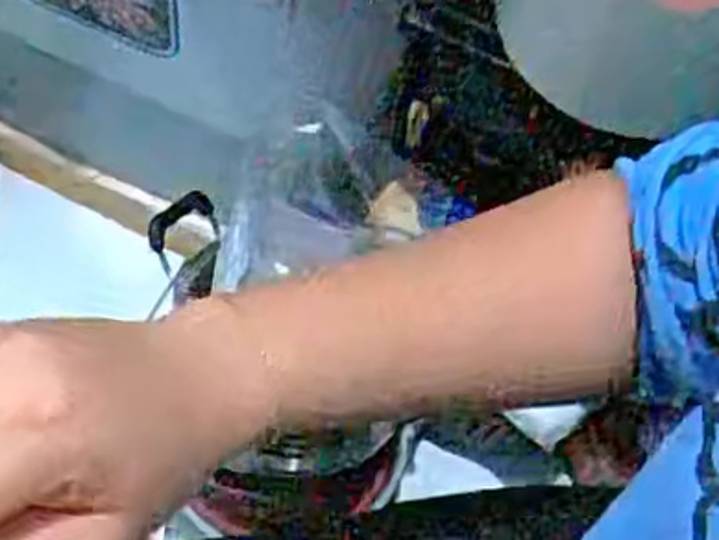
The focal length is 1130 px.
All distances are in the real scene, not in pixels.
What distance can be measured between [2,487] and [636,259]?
0.24m

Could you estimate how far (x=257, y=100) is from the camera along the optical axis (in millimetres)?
886

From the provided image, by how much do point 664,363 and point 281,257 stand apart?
0.51 meters

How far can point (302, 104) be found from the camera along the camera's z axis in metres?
0.80

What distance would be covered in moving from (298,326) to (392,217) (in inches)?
19.34

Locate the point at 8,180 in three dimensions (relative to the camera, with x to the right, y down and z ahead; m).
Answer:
(-0.400, -0.102, 1.266)

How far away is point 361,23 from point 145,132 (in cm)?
36.8

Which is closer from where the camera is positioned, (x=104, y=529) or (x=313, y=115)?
(x=104, y=529)

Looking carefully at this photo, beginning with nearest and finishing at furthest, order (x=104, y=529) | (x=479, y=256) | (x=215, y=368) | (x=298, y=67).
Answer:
(x=104, y=529) → (x=215, y=368) → (x=479, y=256) → (x=298, y=67)

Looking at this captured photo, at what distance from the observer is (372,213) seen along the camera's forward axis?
34.06 inches

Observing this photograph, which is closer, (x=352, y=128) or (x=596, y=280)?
(x=596, y=280)

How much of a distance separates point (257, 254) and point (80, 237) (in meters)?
0.53

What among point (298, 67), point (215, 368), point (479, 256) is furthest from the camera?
point (298, 67)

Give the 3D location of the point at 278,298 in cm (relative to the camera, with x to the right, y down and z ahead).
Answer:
(-2.8, 1.0, 38.3)

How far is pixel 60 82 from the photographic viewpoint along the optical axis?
104.1cm

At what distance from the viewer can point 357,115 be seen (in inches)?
31.53

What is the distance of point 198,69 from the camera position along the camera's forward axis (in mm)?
928

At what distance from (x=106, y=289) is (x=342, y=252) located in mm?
615

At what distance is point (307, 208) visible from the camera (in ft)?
2.81

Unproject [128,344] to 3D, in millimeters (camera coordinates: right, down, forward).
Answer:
(-69, 22, 333)

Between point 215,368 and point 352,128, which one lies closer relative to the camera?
point 215,368

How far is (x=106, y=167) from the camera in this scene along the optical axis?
1.13 metres

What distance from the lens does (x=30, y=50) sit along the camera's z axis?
3.342 ft
